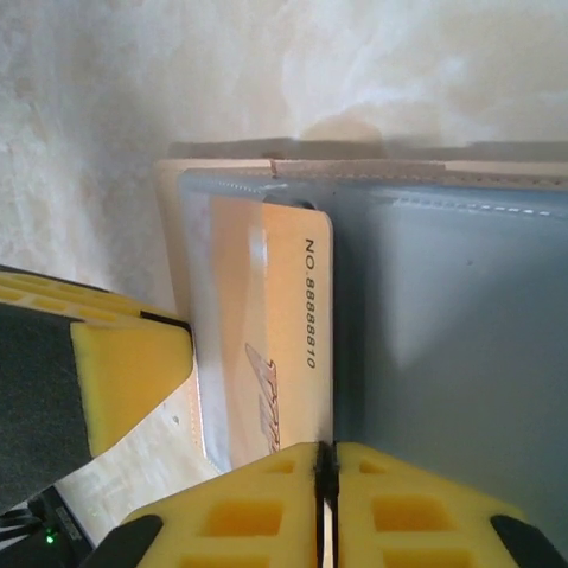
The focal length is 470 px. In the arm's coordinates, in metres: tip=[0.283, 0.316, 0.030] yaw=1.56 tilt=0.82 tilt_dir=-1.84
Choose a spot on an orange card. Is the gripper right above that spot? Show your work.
Orange card: at (291, 332)
Going straight down, the gripper lands at: (362, 445)
Error right in the picture: about -0.015 m
Error up in the picture: about 0.024 m
Picture right, in the arm's axes = (cos(yaw), sin(yaw)) = (cos(1.56), sin(1.56)) = (0.011, 1.000)
Picture up, in the arm's axes = (-sin(yaw), cos(yaw)) = (-1.000, 0.011)
Move = error right * picture right + error up * picture up = -0.015 * (0.011, 1.000) + 0.024 * (-1.000, 0.011) = (-0.024, -0.015) m
Goal = tip + move = (0.283, 0.316) + (-0.024, -0.015) = (0.259, 0.301) m
Distance to move = sqrt((-0.024)^2 + (-0.015)^2) = 0.028 m
Lined up (within 0.02 m)? 0.028 >= 0.02, so no
